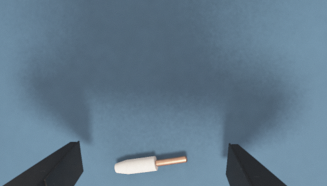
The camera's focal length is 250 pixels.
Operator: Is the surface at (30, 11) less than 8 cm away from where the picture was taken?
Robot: no
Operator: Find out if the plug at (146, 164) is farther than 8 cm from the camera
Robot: yes
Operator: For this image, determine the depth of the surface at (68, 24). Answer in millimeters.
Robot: about 154 mm
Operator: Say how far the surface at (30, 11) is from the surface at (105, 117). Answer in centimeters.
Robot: about 9.8 cm
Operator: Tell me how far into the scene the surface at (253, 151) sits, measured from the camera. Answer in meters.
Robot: about 0.134 m
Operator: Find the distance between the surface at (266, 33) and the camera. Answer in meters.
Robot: about 0.133 m
